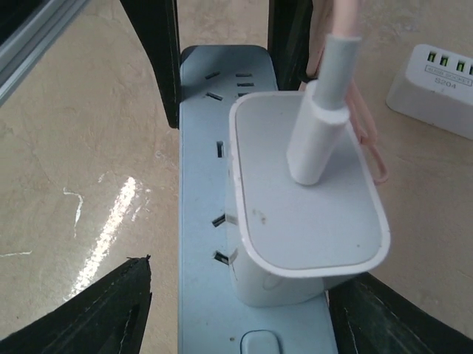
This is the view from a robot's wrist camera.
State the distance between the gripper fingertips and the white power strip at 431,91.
~21 centimetres
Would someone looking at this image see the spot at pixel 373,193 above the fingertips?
yes
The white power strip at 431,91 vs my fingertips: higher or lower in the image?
higher
